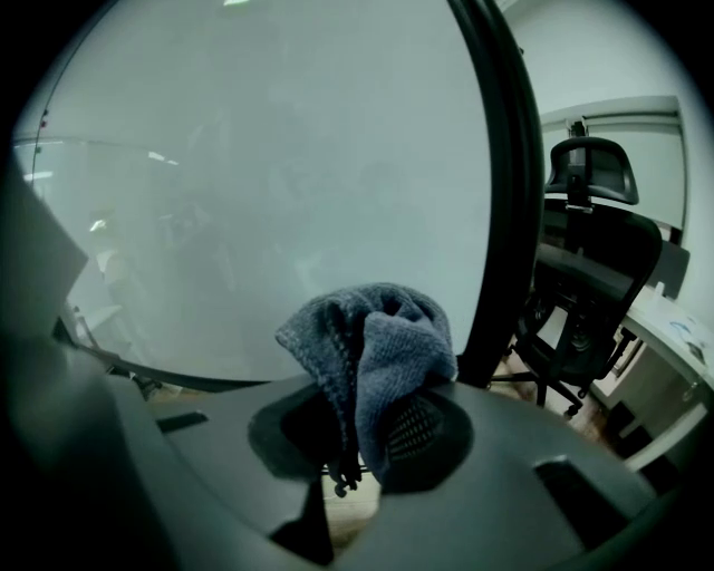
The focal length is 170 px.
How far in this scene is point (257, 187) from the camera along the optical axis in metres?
0.219

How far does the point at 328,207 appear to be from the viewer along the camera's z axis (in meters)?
0.225

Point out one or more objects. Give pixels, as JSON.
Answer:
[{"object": "cloth", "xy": [374, 358]}, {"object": "black office chair", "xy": [586, 280]}]

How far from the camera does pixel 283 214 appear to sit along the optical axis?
22.9cm

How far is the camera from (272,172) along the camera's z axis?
21.3 cm

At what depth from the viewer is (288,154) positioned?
0.206 m

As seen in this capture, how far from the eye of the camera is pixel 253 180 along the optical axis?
21.6 centimetres

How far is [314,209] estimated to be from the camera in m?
0.226

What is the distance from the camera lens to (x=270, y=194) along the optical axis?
8.72 inches
